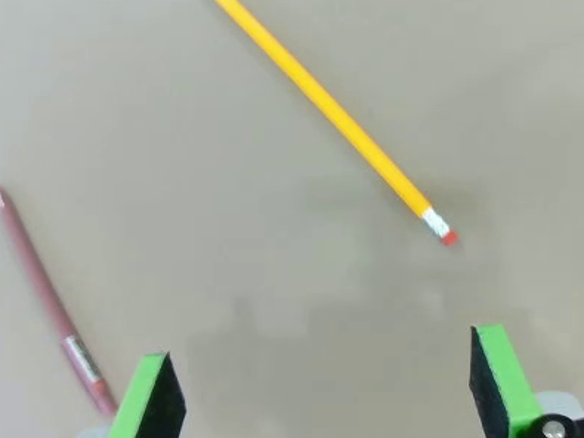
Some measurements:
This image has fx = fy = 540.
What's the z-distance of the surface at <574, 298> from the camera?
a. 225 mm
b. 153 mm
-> a
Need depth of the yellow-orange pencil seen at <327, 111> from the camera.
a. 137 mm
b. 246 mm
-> b
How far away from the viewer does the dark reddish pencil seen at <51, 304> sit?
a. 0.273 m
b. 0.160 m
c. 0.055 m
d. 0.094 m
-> a
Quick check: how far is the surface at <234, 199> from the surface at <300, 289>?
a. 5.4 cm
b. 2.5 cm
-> a
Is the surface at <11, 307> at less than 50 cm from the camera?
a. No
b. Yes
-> b
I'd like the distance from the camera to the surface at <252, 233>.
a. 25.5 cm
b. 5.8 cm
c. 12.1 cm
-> a
